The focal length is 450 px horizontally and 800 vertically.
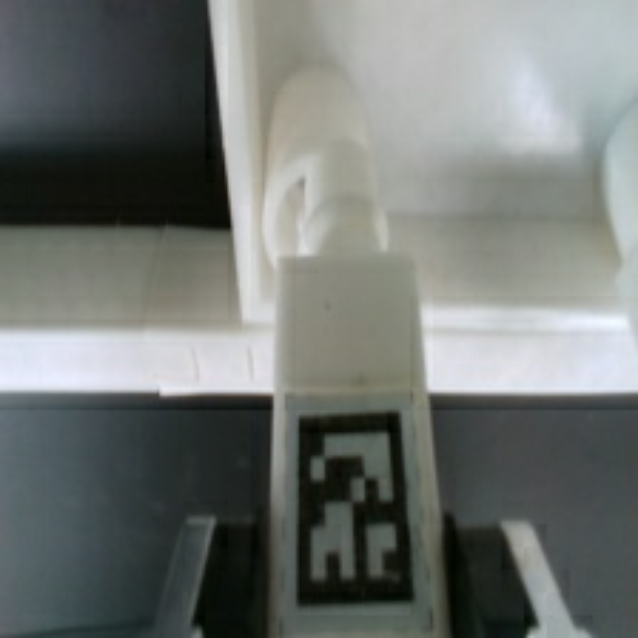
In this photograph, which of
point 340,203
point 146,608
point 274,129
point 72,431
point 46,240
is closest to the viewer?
point 340,203

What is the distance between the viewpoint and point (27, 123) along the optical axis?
15.6cm

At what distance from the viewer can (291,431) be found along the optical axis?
78 millimetres

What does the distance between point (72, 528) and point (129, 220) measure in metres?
0.172

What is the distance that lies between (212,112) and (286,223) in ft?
0.122

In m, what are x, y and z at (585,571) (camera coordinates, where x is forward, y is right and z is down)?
(0.318, 0.185, 0.102)

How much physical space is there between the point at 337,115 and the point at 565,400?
0.527ft

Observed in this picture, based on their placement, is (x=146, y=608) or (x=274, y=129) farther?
(x=146, y=608)

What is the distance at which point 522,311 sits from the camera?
15.4 centimetres

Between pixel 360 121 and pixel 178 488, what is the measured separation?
0.185 m

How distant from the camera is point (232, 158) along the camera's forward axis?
4.86 inches

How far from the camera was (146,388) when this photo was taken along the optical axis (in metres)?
0.170

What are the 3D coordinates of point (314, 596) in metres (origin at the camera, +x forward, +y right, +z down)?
(0.070, -0.001, 0.025)

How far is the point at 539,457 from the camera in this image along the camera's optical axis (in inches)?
9.88

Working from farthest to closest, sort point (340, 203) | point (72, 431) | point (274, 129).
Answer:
point (72, 431) → point (274, 129) → point (340, 203)

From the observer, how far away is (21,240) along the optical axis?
0.172m

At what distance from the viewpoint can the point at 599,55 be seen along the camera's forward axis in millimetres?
142

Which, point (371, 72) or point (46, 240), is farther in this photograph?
point (46, 240)

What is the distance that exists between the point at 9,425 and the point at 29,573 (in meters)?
0.115

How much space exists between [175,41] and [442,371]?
111 mm

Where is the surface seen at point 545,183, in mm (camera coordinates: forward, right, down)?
(164, 80, -27)

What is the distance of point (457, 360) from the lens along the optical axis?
0.163 m
